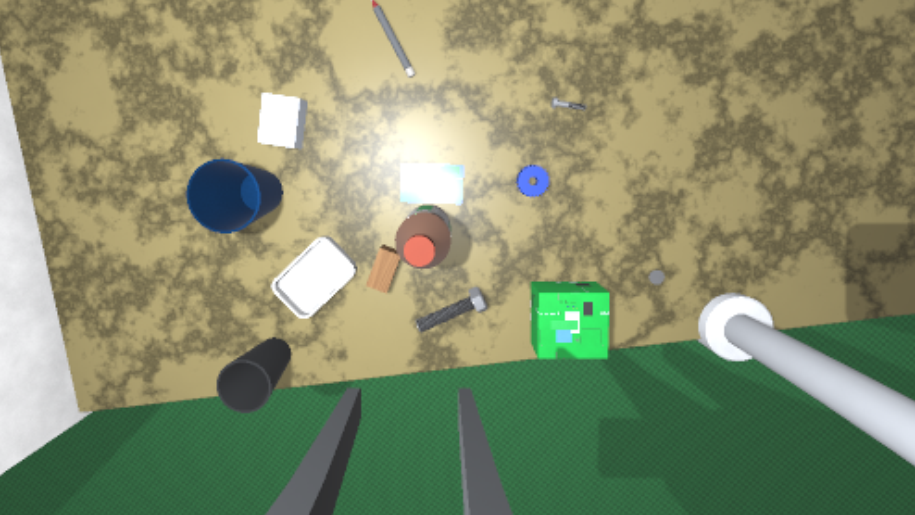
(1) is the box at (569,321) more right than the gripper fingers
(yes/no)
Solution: yes
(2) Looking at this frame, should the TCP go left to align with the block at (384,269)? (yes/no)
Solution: yes
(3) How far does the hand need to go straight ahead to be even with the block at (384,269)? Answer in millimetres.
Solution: I'd say 426 millimeters.
